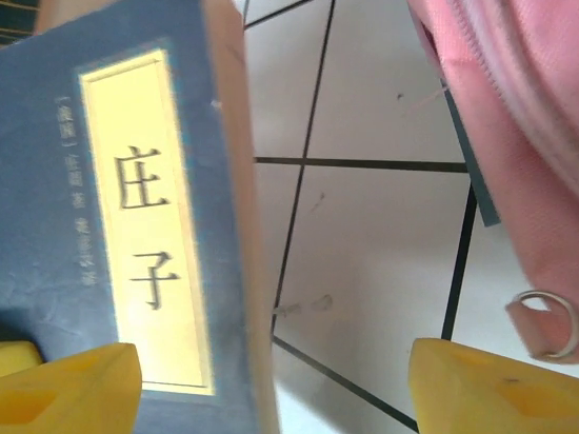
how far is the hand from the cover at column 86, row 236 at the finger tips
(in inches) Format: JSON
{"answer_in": 2.5}
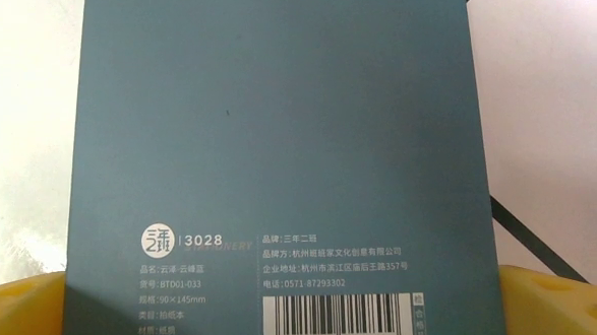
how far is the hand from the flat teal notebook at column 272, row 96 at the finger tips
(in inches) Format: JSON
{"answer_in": 1.8}
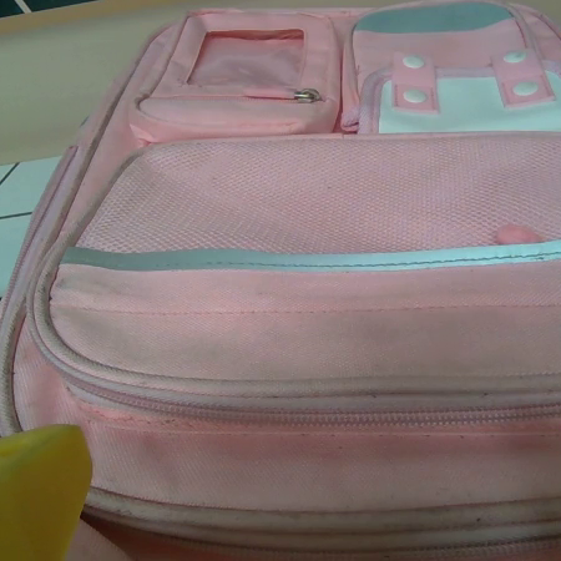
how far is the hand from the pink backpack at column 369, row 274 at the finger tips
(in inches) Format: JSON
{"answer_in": 3.3}
